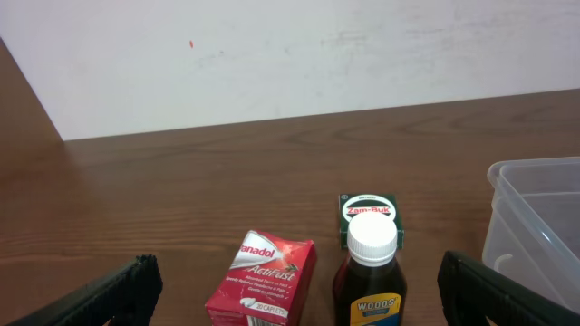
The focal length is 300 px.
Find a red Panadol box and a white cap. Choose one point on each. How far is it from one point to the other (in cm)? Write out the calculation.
Red Panadol box: pixel (258, 298), depth ≈ 23.4 cm
White cap: pixel (372, 239), depth ≈ 17.5 cm
Gap across the image ≈ 9.7 cm
Depth gap = 23.4 - 17.5 = 5.9 cm
Total distance = √(gap across the image² + depth gap²) = √(9.7² + 5.9²) = 11.4 cm
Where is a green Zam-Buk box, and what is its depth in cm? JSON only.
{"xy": [355, 204], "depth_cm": 32.8}
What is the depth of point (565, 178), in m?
0.238
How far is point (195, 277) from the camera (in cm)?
30.4
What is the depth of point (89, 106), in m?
0.614
